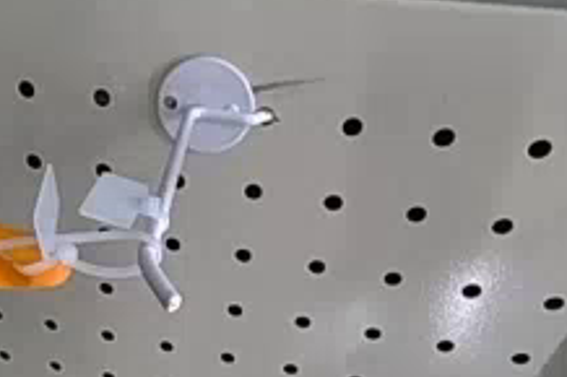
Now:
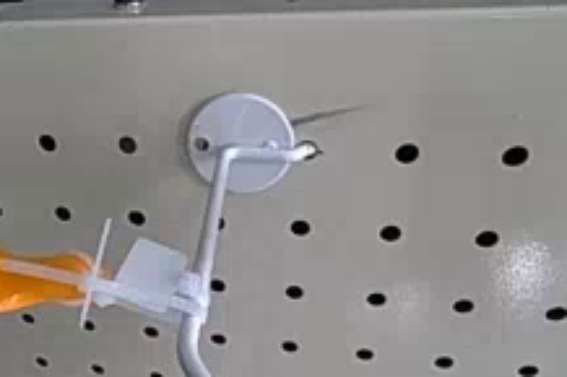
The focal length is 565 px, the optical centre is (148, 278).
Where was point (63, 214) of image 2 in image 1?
[34, 162]
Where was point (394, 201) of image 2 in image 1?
[337, 172]
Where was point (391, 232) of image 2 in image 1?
[334, 202]
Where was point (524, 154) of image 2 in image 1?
[451, 137]
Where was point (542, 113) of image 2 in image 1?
[467, 99]
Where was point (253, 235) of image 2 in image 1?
[209, 196]
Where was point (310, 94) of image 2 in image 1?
[273, 64]
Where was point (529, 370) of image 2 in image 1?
[445, 345]
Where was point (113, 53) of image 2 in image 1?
[97, 6]
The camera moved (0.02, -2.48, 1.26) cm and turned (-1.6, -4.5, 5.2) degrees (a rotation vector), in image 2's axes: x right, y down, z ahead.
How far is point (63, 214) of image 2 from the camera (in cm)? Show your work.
Match in image 1: (34, 162)
Lens distortion: small
Without the rotation = (34, 162) rotated by (1.6, 4.5, -5.2) degrees = (68, 156)
Shift in y = 156 - 214 = -58 px
Pixels from centre = 156 - 278 = -122 px
Depth = (focal length × move down - pixels from centre × move ahead) / shift = (565 × (-2.48) - (-122) × 1.26) / (-58) = (-1401.2 - (-153.72)) / (-58) = -1247.48 / (-58) = 21.5 cm
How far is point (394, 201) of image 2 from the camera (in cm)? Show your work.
Match in image 1: (337, 172)
Lens distortion: small
Without the rotation = (337, 172) rotated by (1.6, 4.5, -5.2) degrees = (377, 133)
Shift in y = 133 - 201 = -68 px
Pixels from centre = 133 - 278 = -145 px
Depth = (focal length × move down - pixels from centre × move ahead) / shift = (565 × (-2.48) - (-145) × 1.26) / (-68) = (-1401.2 - (-182.7)) / (-68) = -1218.5 / (-68) = 17.9 cm
